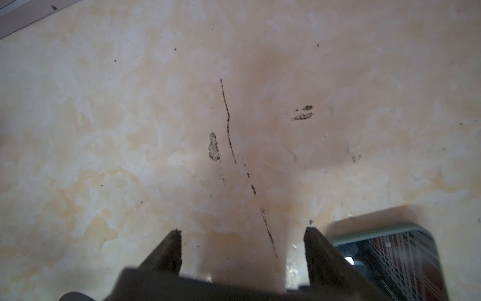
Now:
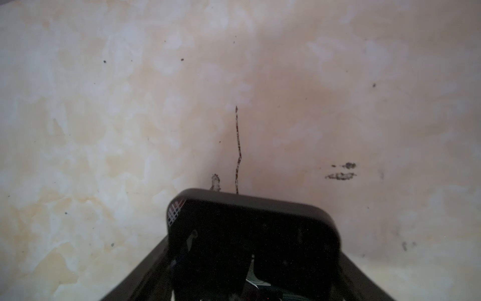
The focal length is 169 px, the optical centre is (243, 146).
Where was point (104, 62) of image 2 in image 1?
[115, 61]
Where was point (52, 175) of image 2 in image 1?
[86, 157]
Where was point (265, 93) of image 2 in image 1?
[240, 64]
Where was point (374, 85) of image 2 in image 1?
[318, 45]
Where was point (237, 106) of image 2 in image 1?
[221, 78]
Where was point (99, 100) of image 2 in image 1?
[115, 91]
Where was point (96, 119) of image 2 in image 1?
[114, 107]
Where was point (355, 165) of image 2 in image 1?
[311, 106]
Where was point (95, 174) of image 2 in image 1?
[120, 150]
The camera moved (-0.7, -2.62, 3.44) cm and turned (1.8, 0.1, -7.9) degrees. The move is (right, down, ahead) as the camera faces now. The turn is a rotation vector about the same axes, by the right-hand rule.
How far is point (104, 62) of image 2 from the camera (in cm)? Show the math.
Same point in image 1: (115, 61)
Lens distortion: small
With the camera's turn undone = (115, 61) rotated by (-1.8, -0.1, 7.9) degrees = (129, 51)
Disparity in x = 129 − 104 = 25 px
Pixels from centre = 129 − 243 = -114 px
Depth = (focal length × move right − pixels from centre × move ahead) ÷ disparity = (169 × (-0.7) − (-114) × 3.44) ÷ 25 = (-118.3 − (-392.16)) ÷ 25 = 273.86 ÷ 25 = 11.0 cm
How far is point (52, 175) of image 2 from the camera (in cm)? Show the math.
Same point in image 1: (86, 157)
Lens distortion: small
With the camera's turn undone = (86, 157) rotated by (-1.8, -0.1, 7.9) degrees = (85, 141)
Disparity in y = 141 − 175 = -34 px
Pixels from centre = 141 − 146 = -5 px
Depth = (focal length × move down − pixels from centre × move ahead) ÷ disparity = (169 × (-2.62) − (-5) × 3.44) ÷ (-34) = (-442.78 − (-17.2)) ÷ (-34) = -425.58 ÷ (-34) = 12.5 cm
